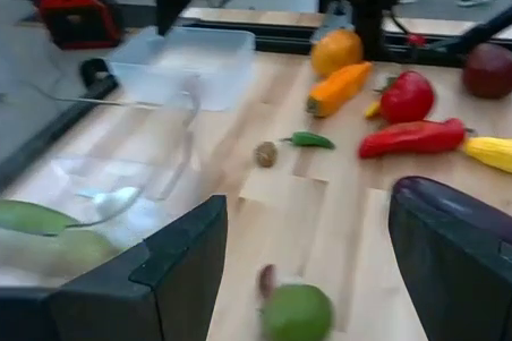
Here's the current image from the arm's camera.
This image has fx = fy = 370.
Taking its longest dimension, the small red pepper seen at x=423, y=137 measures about 11.5cm.
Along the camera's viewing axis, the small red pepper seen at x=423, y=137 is 40.3cm out.
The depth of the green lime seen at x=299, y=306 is 25.8cm.
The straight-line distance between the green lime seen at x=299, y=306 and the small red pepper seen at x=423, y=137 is 23.9cm.
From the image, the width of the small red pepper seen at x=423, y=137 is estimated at 3.3cm.
